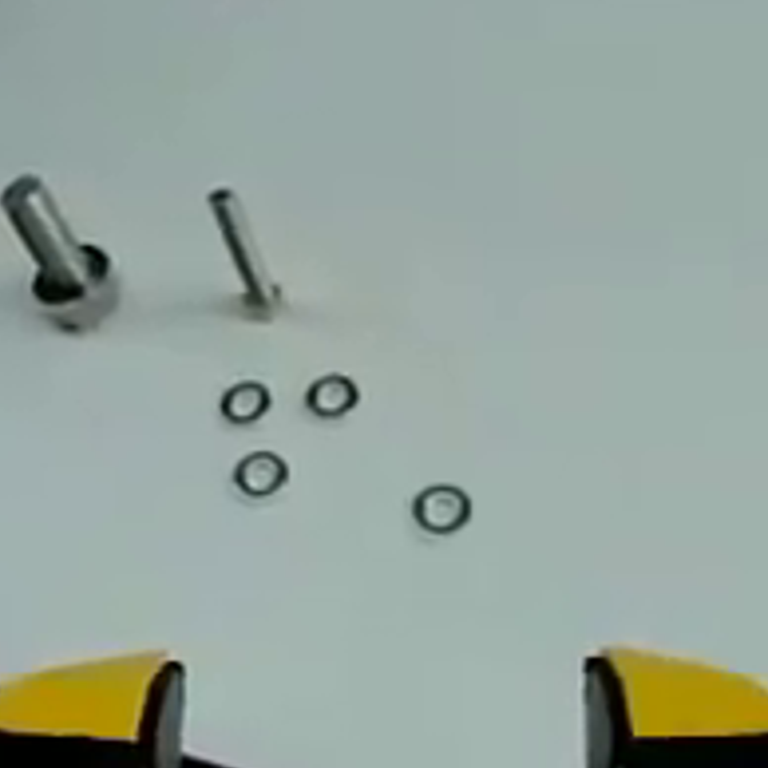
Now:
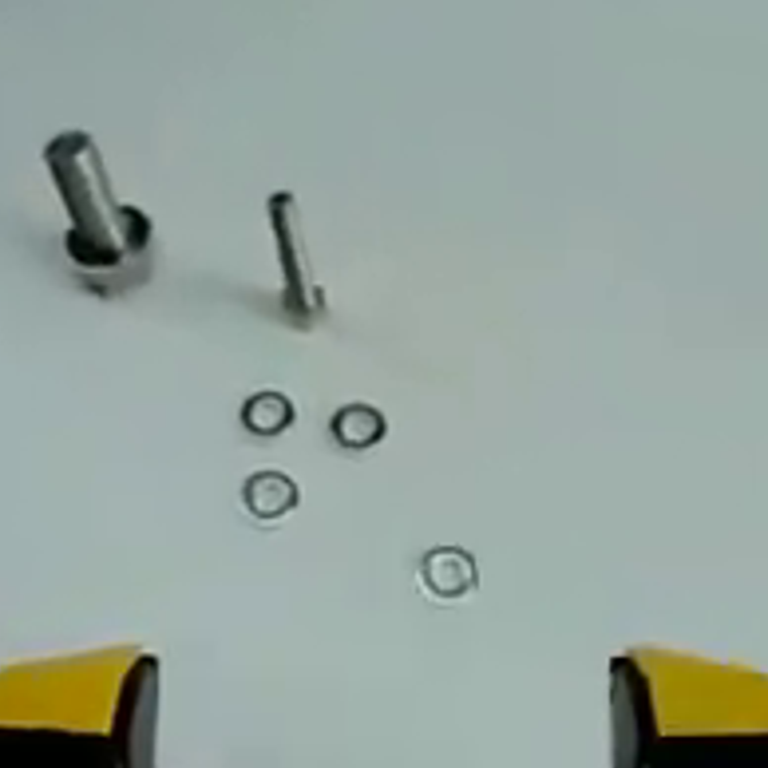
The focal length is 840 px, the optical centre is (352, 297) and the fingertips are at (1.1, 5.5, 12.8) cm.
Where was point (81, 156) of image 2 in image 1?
[34, 198]
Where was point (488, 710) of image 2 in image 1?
[503, 631]
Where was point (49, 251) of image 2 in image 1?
[17, 298]
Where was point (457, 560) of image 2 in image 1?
[448, 497]
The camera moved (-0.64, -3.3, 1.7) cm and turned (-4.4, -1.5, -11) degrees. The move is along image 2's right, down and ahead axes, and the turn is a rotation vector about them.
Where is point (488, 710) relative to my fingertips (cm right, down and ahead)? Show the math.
Match in image 1: (503, 631)
Lens distortion: too large to triangulate
Estimated depth: about 22.4 cm
Right of the camera: about 4.0 cm
Down from the camera: about 12.2 cm
Offset = (right, down, depth) - fingertips = (4.0, 12.2, 22.4) - (1.1, 5.5, 12.8) = (2.9, 6.7, 9.6) cm
Between the fingers? no
